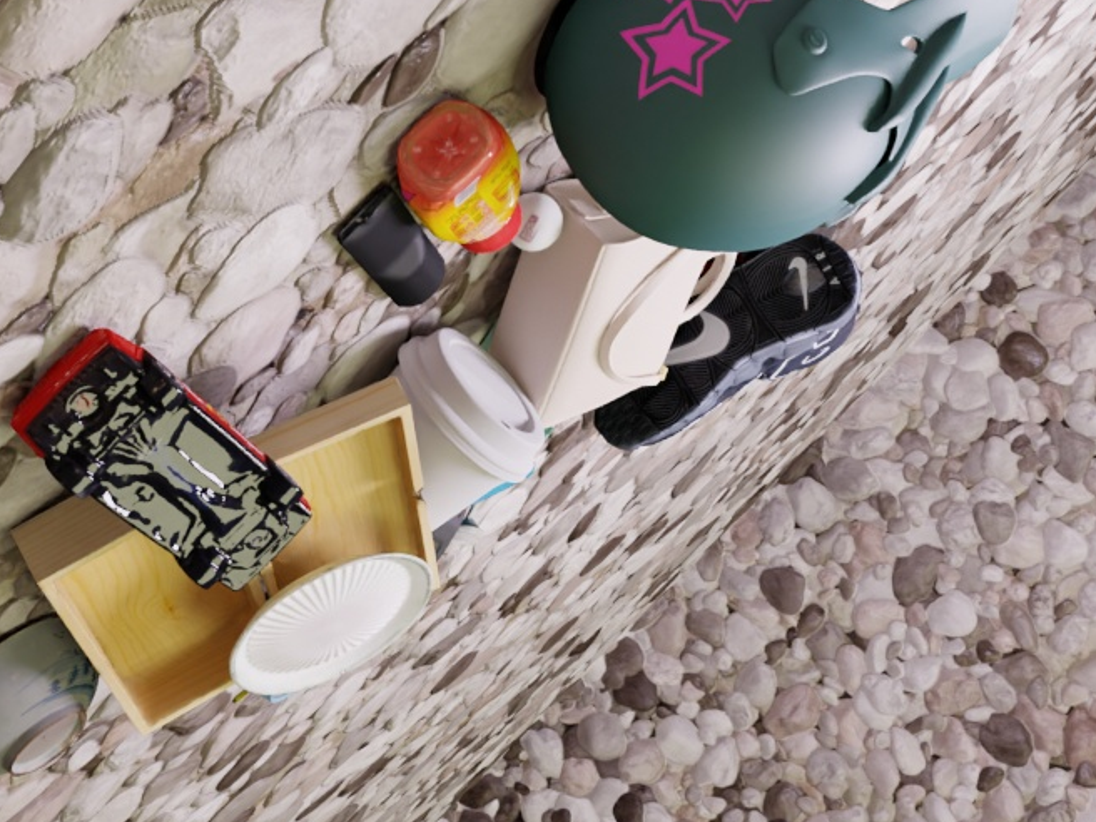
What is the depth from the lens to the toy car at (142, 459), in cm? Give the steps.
Edges: (47, 368), (270, 563)
Real size across the view ≈ 16.5 cm
Apparent size = sqrt((270 - 47)^2 + (563 - 368)^2) = 296 px
Focal length ≈ 1530 px
Depth = focal length * real size / apparent size = 1530 * 16.5 / 296 = 85.3 cm
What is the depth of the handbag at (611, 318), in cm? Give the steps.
Edges: (634, 231), (544, 427)
Real size across the view ≈ 16.5 cm
Apparent size = sqrt((634 - 544)^2 + (427 - 231)^2) = 216 px
Depth = focal length * real size / apparent size = 1530 * 16.5 / 216 = 116.9 cm
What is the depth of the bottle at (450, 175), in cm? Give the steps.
Edges: (460, 99), (460, 246)
Real size across the view ≈ 9.0 cm
Apparent size = 246 - 99 = 147 px
Depth = focal length * real size / apparent size = 1530 * 9.0 / 147 = 93.7 cm
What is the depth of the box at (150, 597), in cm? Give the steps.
Edges: (41, 595), (411, 409)
Real size across the view ≈ 27.5 cm
Apparent size = sqrt((411 - 41)^2 + (595 - 409)^2) = 414 px
Depth = focal length * real size / apparent size = 1530 * 27.5 / 414 = 101.6 cm
